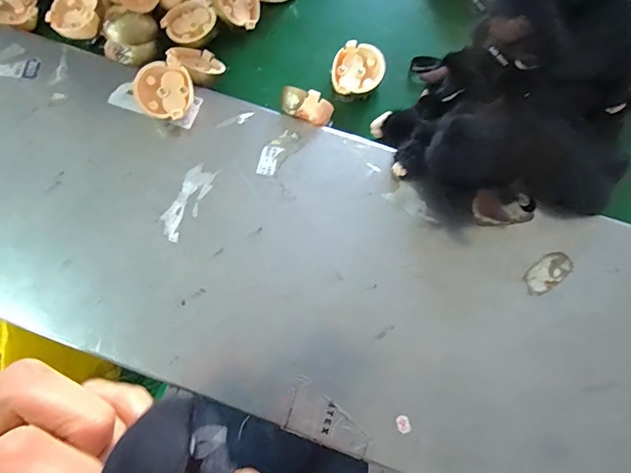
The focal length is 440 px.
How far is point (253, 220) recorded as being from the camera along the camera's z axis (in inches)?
14.20

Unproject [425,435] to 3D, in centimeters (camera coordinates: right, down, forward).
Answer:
(8.1, 14.6, 32.1)

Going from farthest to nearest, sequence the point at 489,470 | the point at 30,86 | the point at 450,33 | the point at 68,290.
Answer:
1. the point at 450,33
2. the point at 30,86
3. the point at 68,290
4. the point at 489,470

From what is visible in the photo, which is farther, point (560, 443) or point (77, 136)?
point (77, 136)

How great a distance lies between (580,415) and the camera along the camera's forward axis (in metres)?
0.321

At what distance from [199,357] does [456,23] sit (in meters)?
0.392

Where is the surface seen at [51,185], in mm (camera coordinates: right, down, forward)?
(-223, -43, 370)

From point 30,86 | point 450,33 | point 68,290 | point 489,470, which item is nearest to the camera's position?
point 489,470

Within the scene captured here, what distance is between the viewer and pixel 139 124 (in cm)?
38.5

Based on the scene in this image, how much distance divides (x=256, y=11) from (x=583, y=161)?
32.1 cm

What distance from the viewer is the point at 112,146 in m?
0.382

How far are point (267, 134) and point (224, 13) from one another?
0.129 meters

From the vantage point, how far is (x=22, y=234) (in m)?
0.364

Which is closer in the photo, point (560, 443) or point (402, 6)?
point (560, 443)

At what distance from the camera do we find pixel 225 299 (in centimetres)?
34.8

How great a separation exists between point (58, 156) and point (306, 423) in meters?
0.304

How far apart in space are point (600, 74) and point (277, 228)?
0.868ft

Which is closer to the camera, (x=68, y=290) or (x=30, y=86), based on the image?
(x=68, y=290)

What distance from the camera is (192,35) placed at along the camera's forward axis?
1.356ft

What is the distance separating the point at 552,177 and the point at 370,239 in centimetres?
14.7

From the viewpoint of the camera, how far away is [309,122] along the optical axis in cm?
38.2

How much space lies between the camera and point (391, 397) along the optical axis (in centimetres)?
32.8

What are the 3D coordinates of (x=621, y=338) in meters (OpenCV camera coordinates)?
(0.234, 0.078, 0.333)
